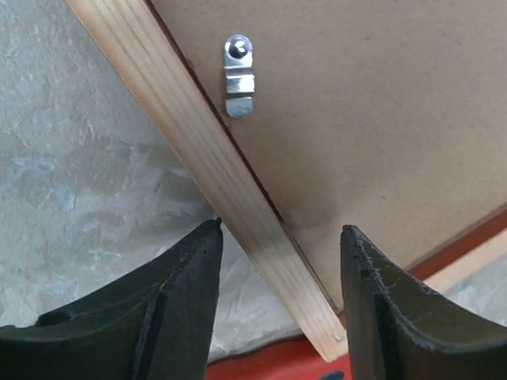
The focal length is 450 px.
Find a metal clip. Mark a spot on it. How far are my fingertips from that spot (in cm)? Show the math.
Where the fingertips would meet: at (281, 232), depth ≈ 14.8 cm
Metal clip: at (238, 46), depth ≈ 11.9 cm
Ahead = object depth − fingertip depth = 11.9 − 14.8 = -2.9 cm
Right of the fingertips ≈ -1.0 cm
Down from the fingertips ≈ -5.4 cm
Distance = √(ahead² + right² + down²) = √((-2.9)² + (-1.0)² + (-5.4)²) = 6.2 cm
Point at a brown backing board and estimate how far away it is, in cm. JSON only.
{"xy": [475, 34], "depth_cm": 14.6}
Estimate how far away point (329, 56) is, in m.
0.13
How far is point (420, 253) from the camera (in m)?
0.19
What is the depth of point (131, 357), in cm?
7.3
